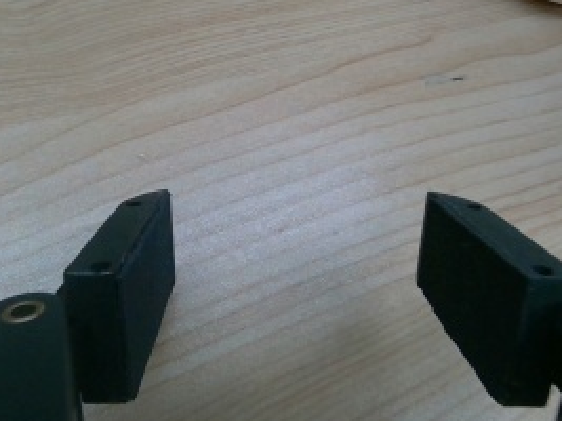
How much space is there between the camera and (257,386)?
10.7 cm

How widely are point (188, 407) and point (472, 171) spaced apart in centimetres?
11.2

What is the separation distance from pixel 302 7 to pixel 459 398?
141mm

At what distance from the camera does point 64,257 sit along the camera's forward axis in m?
0.11

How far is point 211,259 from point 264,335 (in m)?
0.02

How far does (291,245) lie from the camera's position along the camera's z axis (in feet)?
0.41

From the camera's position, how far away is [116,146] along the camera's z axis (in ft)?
0.42

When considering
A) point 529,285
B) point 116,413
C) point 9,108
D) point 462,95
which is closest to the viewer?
point 529,285

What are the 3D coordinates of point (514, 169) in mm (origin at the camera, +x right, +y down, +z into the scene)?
(77, -14, 156)

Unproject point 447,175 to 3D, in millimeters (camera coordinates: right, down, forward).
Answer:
(53, -11, 149)

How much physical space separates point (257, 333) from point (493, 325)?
0.180 feet

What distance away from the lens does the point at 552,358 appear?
7.2 centimetres

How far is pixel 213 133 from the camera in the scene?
137 millimetres

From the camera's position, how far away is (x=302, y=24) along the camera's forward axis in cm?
16.9

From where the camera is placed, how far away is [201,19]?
6.23 inches

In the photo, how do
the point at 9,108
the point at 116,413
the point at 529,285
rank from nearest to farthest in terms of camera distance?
the point at 529,285, the point at 116,413, the point at 9,108

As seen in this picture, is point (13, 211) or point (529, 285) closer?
point (529, 285)

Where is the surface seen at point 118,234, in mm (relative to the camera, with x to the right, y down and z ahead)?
(-28, 4, 77)

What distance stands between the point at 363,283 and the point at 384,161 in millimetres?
42

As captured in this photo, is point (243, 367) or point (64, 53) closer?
point (243, 367)

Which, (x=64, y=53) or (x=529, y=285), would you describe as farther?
(x=64, y=53)

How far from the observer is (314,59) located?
6.33 inches

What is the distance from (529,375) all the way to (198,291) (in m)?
0.07
